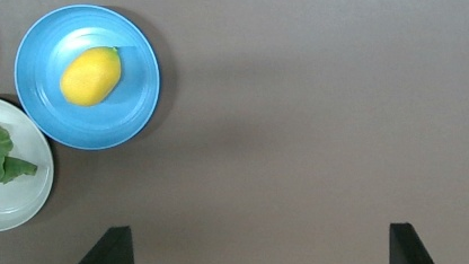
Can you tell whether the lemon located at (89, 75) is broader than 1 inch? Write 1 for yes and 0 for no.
1
